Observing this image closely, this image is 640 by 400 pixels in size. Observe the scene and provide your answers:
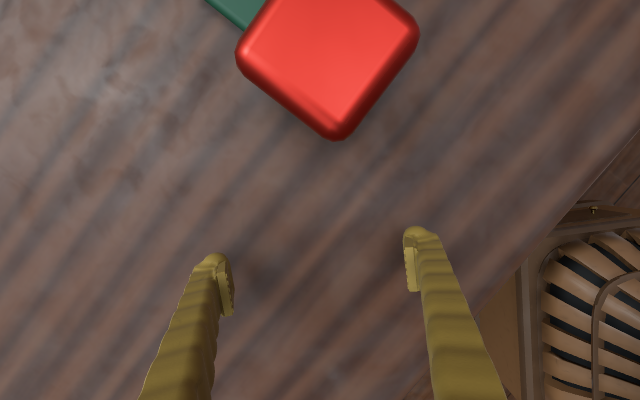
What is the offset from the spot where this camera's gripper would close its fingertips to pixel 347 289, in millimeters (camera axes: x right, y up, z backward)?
(27, -31, -23)

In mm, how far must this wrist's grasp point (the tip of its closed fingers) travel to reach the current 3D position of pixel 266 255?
51

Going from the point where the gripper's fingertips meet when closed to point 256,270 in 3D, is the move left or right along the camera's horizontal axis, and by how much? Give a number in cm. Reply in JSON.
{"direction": "left", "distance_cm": 5.6}

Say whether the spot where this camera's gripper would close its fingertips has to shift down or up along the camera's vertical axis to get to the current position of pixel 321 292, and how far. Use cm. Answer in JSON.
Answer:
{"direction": "down", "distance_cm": 3.4}

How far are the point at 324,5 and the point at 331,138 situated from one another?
2.57 inches

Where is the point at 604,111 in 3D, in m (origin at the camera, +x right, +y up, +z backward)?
(0.246, 0.077, -0.234)

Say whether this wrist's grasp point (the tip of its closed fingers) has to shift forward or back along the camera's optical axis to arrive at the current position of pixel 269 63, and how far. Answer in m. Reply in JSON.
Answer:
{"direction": "back", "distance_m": 0.089}

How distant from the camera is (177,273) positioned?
0.248 m

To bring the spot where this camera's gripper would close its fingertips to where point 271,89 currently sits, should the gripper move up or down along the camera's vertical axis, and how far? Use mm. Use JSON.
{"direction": "up", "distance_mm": 111}

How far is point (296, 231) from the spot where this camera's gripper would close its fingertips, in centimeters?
3.5

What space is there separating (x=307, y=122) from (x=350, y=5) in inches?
2.39

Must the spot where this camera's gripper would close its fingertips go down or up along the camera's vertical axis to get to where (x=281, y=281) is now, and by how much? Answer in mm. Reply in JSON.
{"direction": "down", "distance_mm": 23}

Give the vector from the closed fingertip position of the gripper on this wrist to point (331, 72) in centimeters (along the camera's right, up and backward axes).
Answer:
(0.8, 11.8, 8.8)

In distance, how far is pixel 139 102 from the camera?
230 mm

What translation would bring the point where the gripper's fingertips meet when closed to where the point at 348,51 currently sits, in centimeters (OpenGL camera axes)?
(1.6, 12.8, 8.9)

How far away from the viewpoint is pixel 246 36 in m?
0.139

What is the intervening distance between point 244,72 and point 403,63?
0.283 ft

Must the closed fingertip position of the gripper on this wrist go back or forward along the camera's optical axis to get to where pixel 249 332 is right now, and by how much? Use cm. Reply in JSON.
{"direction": "forward", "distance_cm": 2.8}

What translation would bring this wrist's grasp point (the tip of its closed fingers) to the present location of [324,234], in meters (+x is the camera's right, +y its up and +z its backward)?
(0.006, 0.021, -0.017)

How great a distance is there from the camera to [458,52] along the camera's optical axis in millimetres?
228
